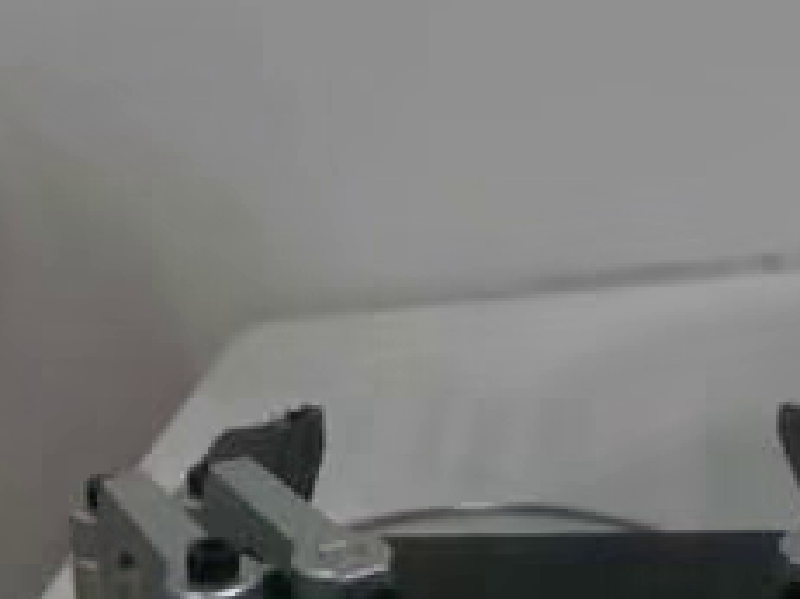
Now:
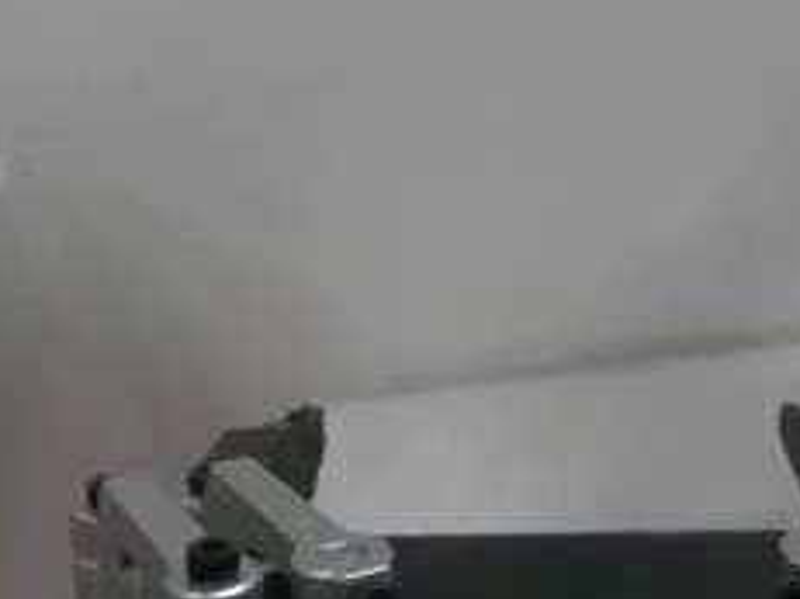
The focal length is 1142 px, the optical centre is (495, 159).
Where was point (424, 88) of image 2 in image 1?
[387, 4]
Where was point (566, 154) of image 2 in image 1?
[526, 76]
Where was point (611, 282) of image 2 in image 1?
[566, 205]
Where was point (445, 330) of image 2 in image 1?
[399, 248]
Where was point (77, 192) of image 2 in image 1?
[34, 96]
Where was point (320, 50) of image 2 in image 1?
out of view
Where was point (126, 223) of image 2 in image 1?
[83, 130]
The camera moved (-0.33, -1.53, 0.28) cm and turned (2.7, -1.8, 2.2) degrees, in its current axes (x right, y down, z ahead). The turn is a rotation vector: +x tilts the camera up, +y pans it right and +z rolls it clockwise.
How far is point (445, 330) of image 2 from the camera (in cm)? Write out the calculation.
Same point in image 1: (399, 248)
Lens distortion: small
With the camera's turn undone = (399, 248) rotated by (-2.7, 1.8, -2.2) degrees = (439, 305)
Parallax in y = 305 - 330 = -25 px
Pixels from centre = 305 - 159 = 146 px
Depth = (focal length · move down - pixels from centre · move ahead) / parallax = (1142 · (-1.53) - 146 · 0.28) / (-25) = (-1747.26 - 40.88) / (-25) = -1788.14 / (-25) = 71.5 cm
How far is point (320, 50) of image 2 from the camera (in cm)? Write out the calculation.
Same point in image 1: out of view, so can't triangulate
Estimated depth ≈ 68.9 cm
